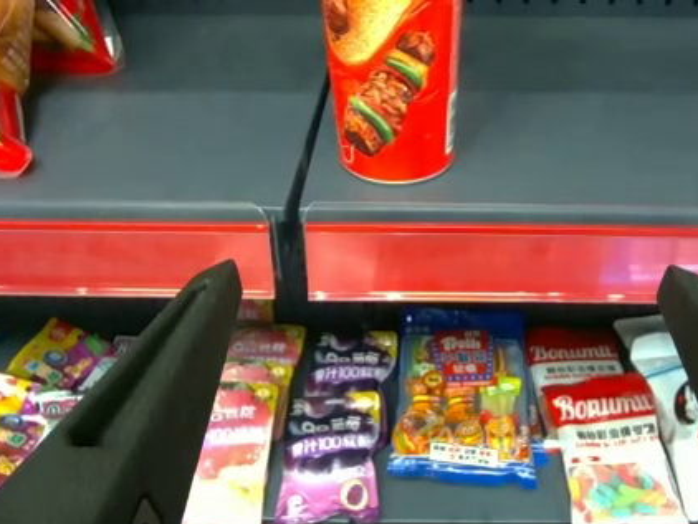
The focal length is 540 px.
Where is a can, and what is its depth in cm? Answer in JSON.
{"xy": [389, 35], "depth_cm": 23.8}
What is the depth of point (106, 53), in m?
0.392
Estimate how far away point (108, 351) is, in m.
0.715
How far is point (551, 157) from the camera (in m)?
0.310
